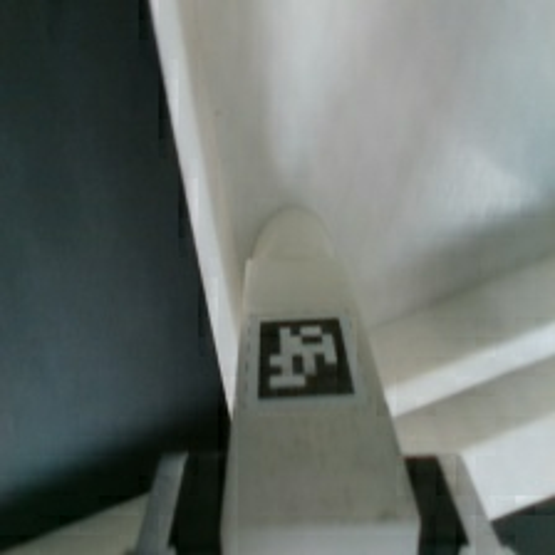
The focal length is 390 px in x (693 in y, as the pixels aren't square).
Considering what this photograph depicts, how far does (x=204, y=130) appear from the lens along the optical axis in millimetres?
119

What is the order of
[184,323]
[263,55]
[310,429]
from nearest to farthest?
[310,429], [263,55], [184,323]

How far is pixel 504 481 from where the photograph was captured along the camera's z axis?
137mm

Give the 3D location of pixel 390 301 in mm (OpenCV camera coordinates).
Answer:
(42, 6, 151)

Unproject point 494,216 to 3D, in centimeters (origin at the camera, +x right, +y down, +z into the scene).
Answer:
(7.9, -1.2, 14.6)

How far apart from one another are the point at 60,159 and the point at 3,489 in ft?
0.295

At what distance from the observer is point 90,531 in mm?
166

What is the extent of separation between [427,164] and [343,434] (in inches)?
3.66

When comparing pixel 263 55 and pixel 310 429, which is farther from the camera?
pixel 263 55

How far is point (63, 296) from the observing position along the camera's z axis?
5.89 inches

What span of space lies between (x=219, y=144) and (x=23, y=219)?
74 millimetres

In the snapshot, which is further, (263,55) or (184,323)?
(184,323)

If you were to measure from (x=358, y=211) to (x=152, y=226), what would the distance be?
0.076 metres

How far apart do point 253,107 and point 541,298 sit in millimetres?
106

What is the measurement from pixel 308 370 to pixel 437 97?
3.48 inches

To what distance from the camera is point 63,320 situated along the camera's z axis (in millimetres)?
152

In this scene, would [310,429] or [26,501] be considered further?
[26,501]

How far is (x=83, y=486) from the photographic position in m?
0.168

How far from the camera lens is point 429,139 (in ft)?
0.457

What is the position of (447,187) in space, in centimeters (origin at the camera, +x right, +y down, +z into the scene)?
(6.0, -1.8, 14.3)

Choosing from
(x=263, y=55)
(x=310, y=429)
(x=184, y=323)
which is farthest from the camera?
(x=184, y=323)

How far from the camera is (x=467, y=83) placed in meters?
0.135

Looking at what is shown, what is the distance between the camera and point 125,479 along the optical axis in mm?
167
